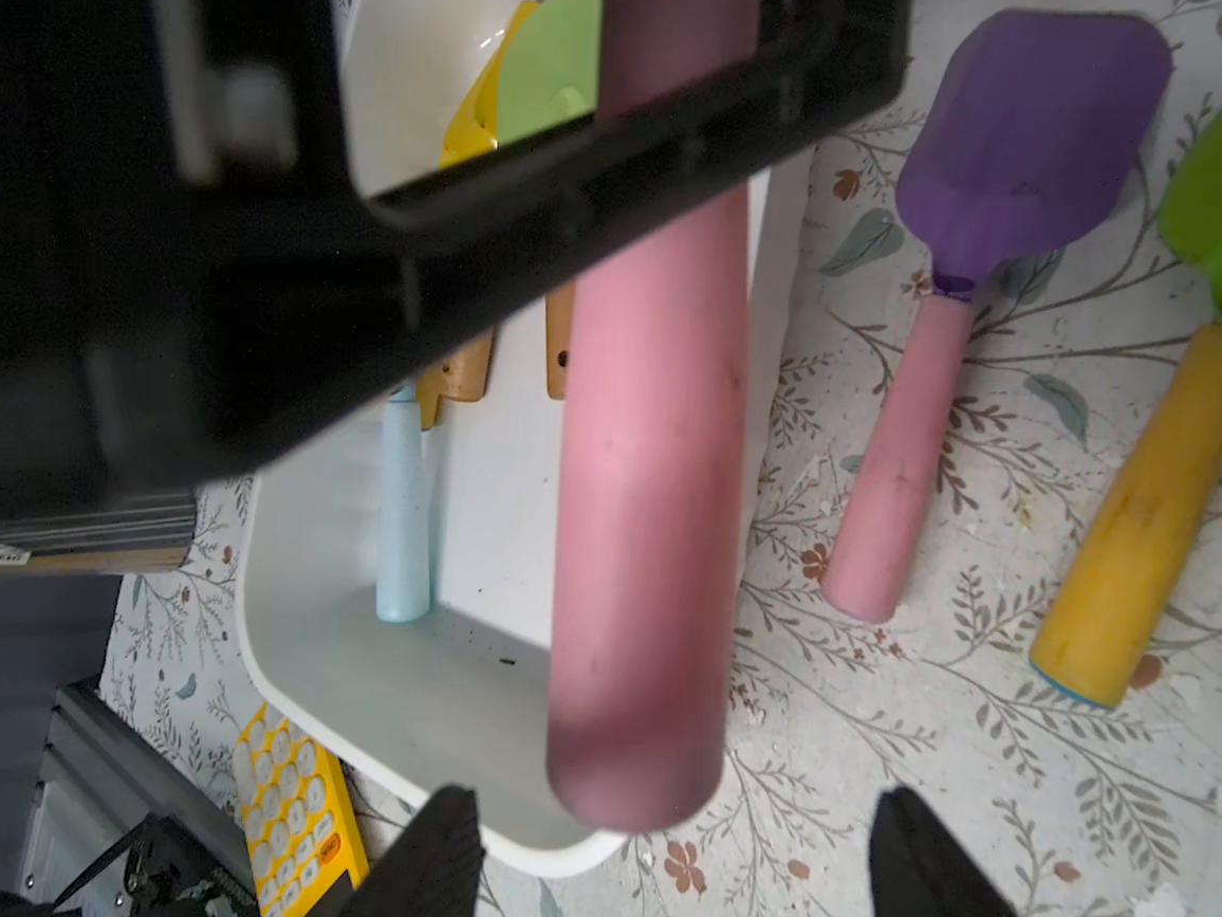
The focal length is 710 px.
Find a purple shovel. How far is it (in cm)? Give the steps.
Pixel: (1019, 163)
Opposite edges: (828, 601), (1084, 15)
Size in pixels = √((1084 − 828)² + (601 − 15)²) = 639 px
Actual size ≈ 19.9 cm
Depth = focal length × actual size / size in pixels = 710 × 19.9 / 639 = 22.1 cm
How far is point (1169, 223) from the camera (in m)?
0.210
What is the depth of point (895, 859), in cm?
8.5
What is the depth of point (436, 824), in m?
0.085
